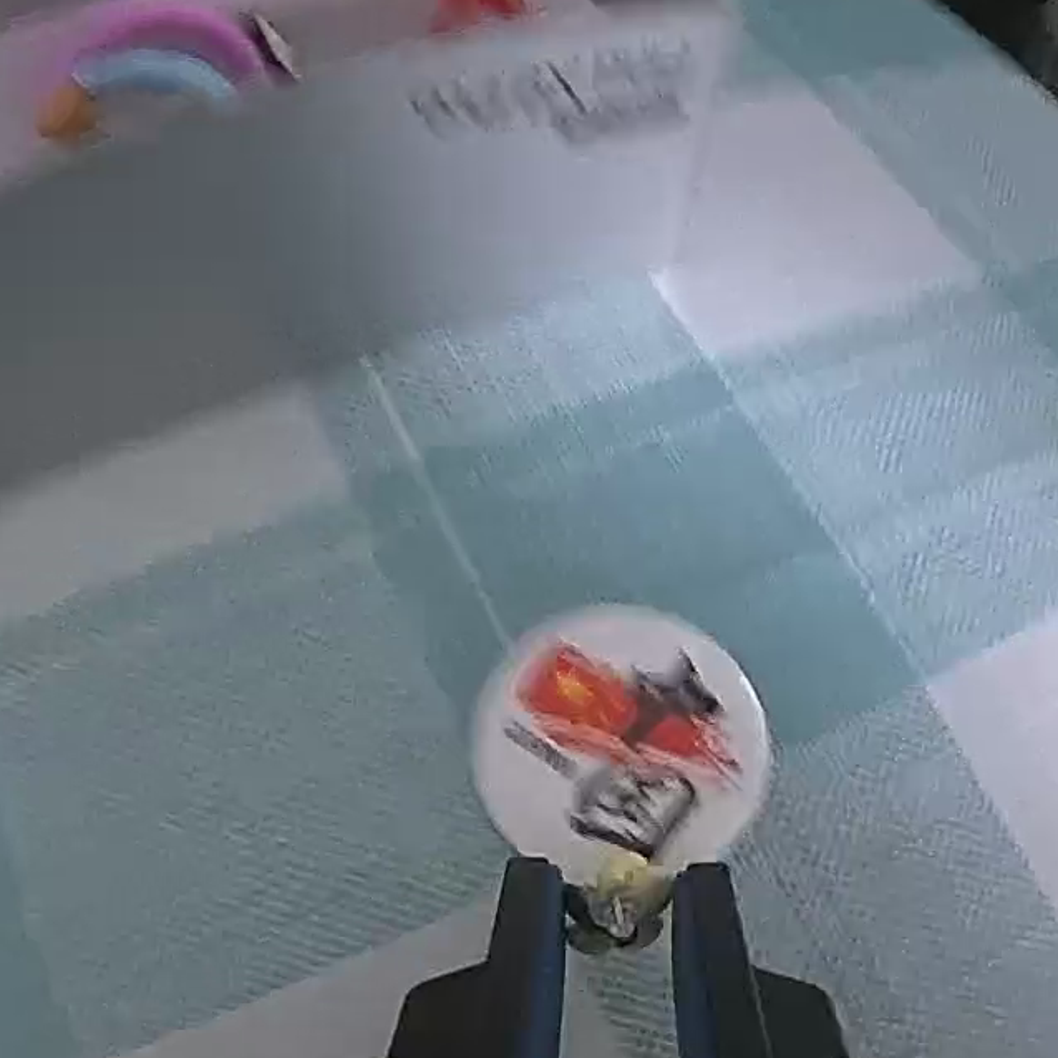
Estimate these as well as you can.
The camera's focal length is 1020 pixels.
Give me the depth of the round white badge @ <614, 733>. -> It's roughly 14.4 centimetres from the lens.
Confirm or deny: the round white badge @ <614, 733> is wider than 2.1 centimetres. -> Yes.
